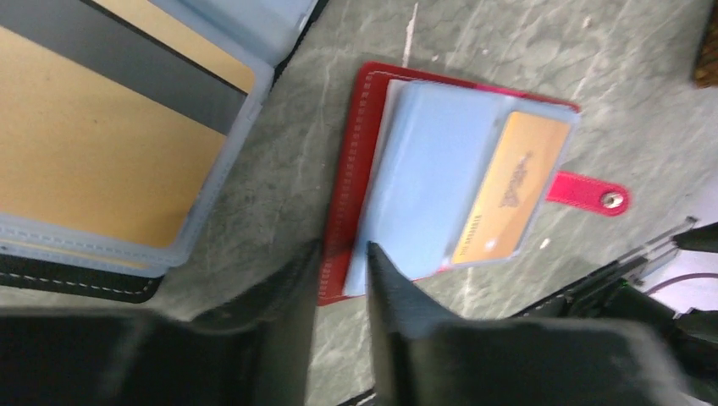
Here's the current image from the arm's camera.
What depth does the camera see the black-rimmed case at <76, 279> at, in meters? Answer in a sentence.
The distance between the lens and the black-rimmed case at <76, 279> is 0.099 meters.
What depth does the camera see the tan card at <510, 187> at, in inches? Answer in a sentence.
The tan card at <510, 187> sits 7.6 inches from the camera.
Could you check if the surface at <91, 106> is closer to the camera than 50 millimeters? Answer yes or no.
no
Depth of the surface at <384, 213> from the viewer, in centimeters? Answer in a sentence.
The surface at <384, 213> has a depth from the camera of 14.9 centimeters.
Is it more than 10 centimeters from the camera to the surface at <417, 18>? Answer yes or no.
yes
